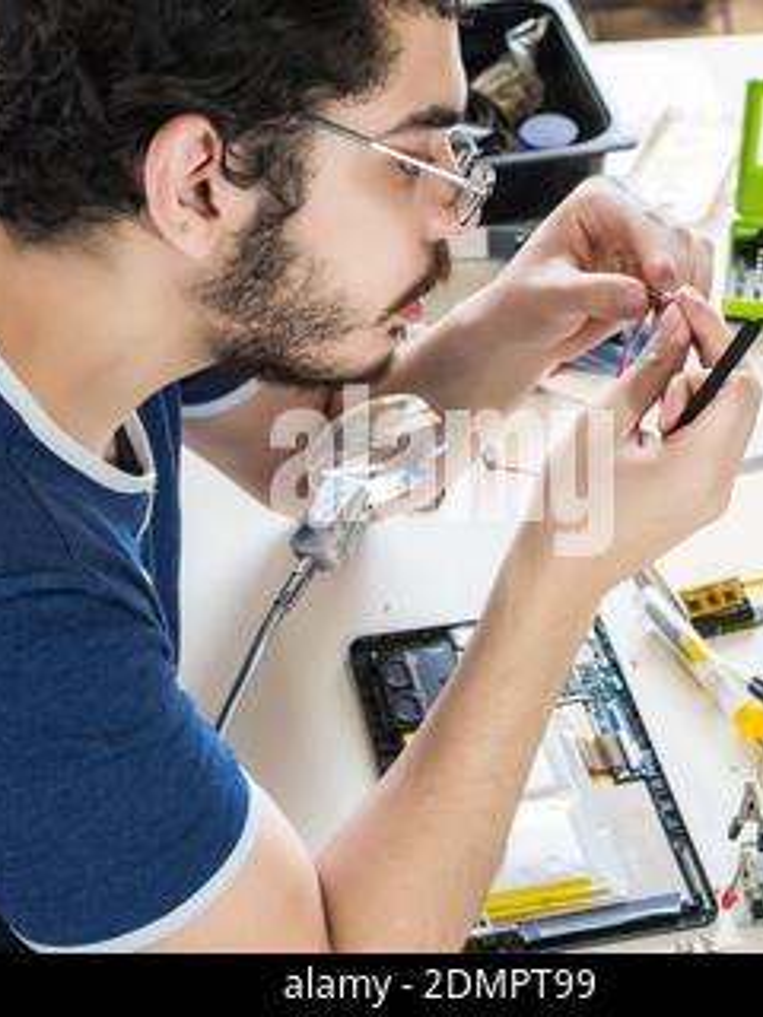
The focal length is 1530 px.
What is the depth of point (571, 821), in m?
0.98
